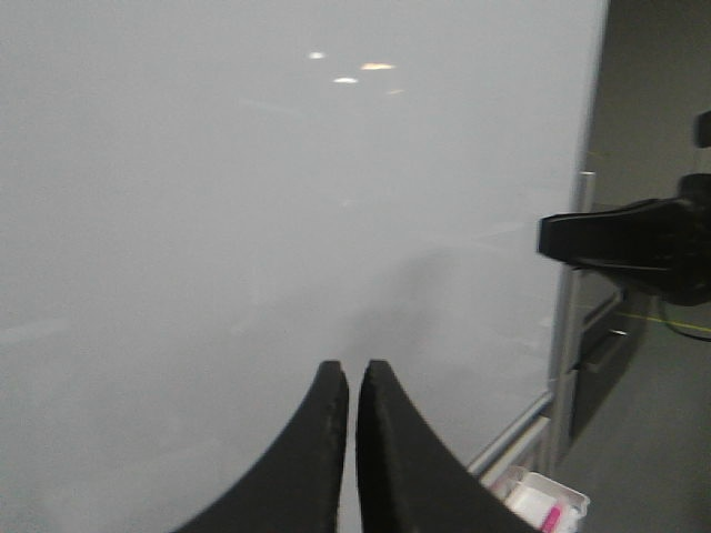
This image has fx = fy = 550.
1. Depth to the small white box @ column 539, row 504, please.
Around 724 mm.
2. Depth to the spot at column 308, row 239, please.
Around 347 mm.
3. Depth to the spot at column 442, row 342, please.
Around 503 mm.
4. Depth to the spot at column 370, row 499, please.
Around 88 mm.
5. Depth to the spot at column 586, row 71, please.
Around 662 mm.
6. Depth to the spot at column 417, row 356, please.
Around 471 mm.
